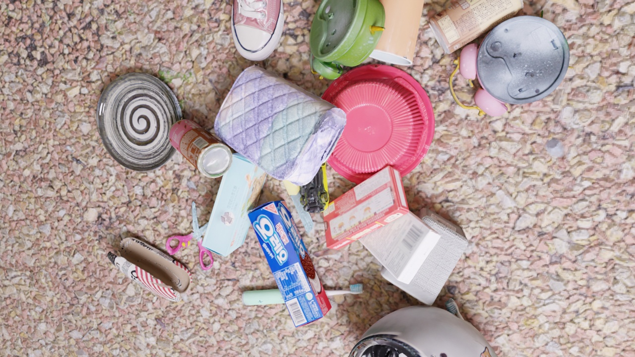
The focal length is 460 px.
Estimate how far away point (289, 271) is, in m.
0.733
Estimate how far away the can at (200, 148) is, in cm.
74.4
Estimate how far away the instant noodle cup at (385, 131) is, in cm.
70.3
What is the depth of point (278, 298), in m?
0.787
